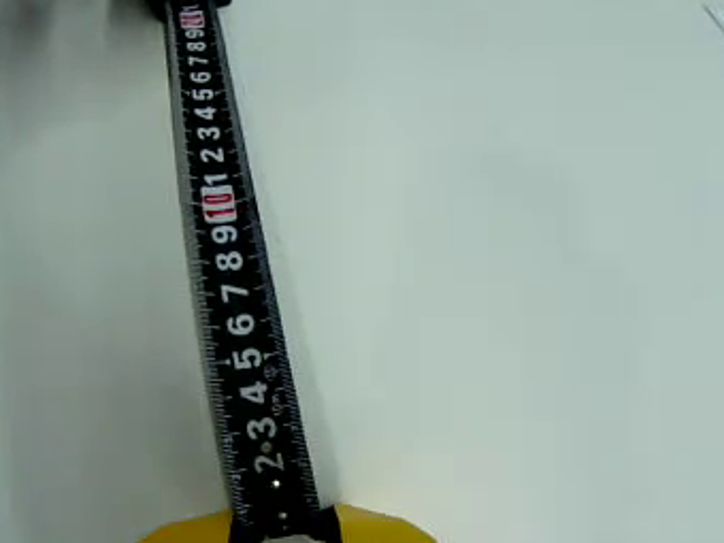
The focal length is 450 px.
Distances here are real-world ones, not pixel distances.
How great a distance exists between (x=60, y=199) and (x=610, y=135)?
0.24 metres

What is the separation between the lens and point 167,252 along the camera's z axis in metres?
0.14

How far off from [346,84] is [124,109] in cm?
9.3

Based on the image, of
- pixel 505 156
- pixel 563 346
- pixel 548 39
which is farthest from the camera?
pixel 548 39

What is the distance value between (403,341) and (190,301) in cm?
7.0

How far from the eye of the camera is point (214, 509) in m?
0.12

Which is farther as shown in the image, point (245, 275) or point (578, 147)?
point (578, 147)

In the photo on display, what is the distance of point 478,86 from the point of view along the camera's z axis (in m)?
0.18

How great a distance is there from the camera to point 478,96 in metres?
0.18

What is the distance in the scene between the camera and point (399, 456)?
0.13 m

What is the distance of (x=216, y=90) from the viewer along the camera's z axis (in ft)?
0.48

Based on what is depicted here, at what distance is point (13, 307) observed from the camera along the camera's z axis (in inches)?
5.17

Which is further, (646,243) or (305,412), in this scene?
(646,243)

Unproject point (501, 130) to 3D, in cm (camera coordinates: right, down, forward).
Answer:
(5.8, -5.7, 17.1)

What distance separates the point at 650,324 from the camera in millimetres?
152

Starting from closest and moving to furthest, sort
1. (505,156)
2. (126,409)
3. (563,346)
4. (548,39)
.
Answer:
(126,409), (563,346), (505,156), (548,39)

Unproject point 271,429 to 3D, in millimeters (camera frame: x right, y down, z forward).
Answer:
(-24, 43, 115)

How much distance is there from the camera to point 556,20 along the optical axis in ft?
0.67

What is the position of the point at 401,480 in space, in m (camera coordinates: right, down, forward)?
(0.014, 0.063, 0.128)

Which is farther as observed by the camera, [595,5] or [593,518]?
[595,5]

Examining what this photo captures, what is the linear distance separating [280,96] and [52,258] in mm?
108

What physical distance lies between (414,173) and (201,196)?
75 mm

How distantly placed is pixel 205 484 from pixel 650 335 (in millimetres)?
170
